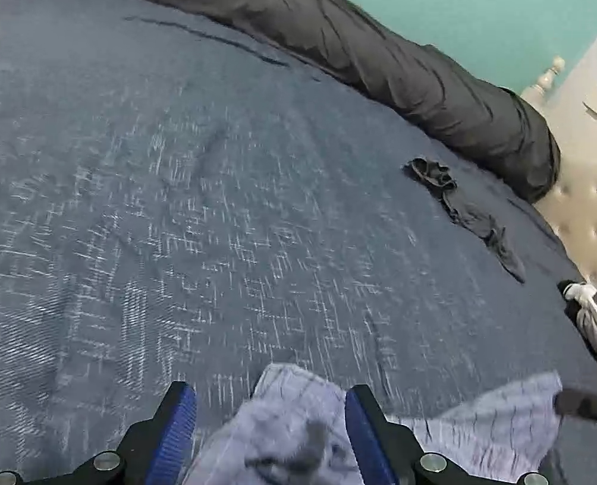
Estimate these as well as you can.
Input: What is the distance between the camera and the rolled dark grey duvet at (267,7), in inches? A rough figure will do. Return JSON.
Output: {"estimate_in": 26}
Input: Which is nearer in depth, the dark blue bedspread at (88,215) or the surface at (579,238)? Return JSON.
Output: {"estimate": "dark blue bedspread at (88,215)"}
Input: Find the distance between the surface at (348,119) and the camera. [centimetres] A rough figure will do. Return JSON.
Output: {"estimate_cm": 62}
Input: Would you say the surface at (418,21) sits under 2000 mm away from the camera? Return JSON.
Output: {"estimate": true}
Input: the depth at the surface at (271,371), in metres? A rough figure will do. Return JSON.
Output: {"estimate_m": 0.17}
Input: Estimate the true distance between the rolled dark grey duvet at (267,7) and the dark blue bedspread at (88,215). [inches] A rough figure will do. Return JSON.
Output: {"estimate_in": 27}
